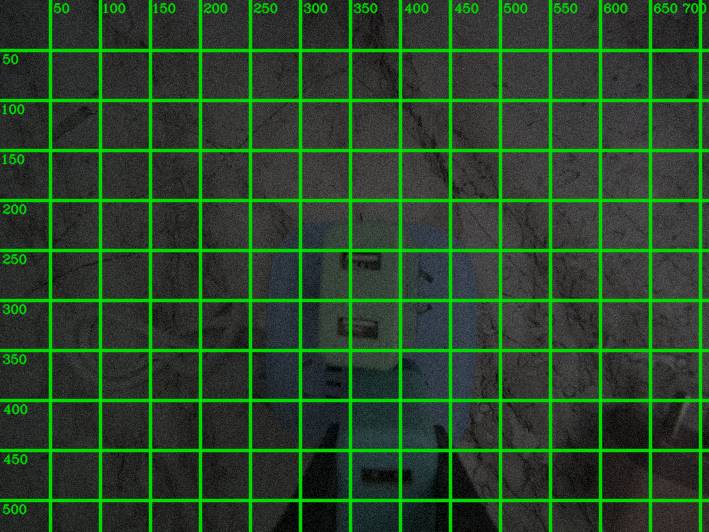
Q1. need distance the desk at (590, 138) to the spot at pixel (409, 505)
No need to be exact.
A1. Close to 16 cm.

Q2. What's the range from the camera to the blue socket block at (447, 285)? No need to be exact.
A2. It's about 12 cm away.

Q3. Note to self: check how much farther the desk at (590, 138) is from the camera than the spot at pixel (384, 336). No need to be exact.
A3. The desk at (590, 138) is farther by 5 cm.

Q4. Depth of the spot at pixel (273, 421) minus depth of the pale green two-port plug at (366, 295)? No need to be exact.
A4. Close to 10 cm.

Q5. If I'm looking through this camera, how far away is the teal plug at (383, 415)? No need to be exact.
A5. Close to 8 cm.

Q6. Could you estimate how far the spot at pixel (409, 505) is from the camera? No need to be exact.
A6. Approximately 7 cm.

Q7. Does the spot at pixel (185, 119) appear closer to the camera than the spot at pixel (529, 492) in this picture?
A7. nope

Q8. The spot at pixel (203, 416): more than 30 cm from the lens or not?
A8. nope

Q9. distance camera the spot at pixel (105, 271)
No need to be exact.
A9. Maybe 22 cm.

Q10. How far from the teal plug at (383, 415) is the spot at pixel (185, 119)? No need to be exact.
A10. approx 21 cm

